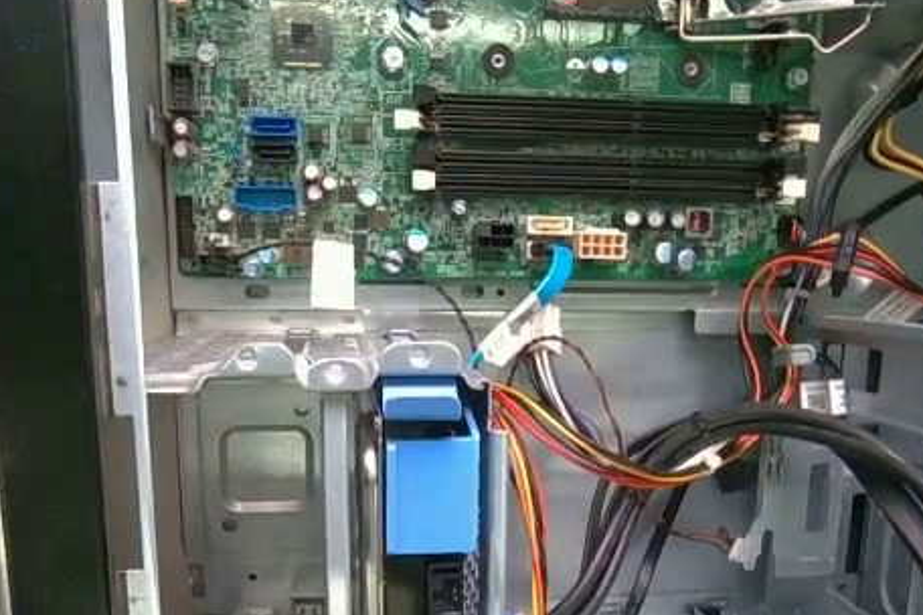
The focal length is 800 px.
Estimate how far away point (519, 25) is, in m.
0.304
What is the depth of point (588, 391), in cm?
34.5
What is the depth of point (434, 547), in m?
0.185
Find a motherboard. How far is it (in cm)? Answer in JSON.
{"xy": [456, 100], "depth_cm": 29.9}
